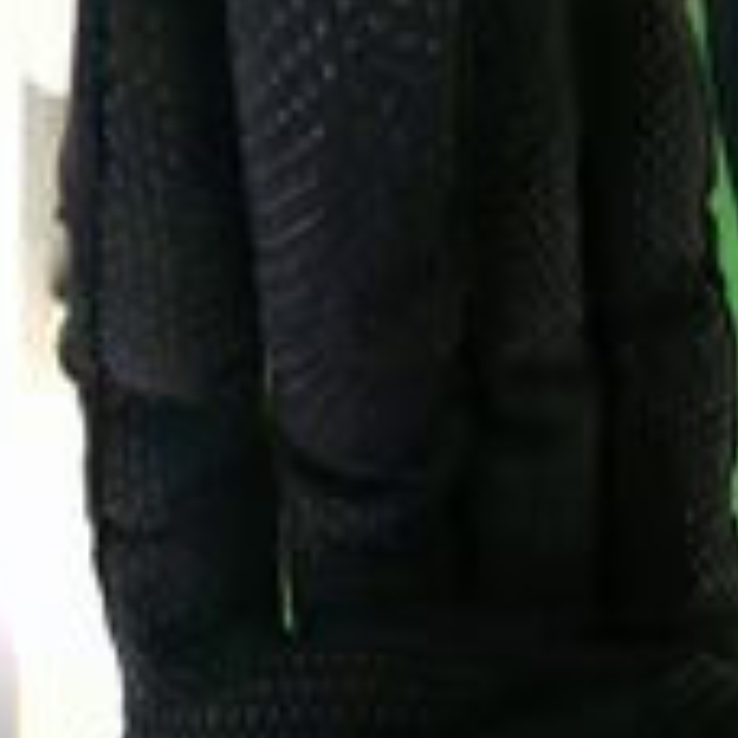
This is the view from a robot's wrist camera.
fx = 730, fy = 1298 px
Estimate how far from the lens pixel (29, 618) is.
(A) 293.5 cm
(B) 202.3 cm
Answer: (A) 293.5 cm
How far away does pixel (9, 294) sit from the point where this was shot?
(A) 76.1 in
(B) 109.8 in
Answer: (B) 109.8 in
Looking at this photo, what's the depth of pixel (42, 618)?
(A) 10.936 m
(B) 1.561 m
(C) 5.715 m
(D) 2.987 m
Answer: (D) 2.987 m
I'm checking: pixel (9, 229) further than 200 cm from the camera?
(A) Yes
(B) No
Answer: (A) Yes
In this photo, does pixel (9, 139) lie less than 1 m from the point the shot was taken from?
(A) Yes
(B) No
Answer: (B) No
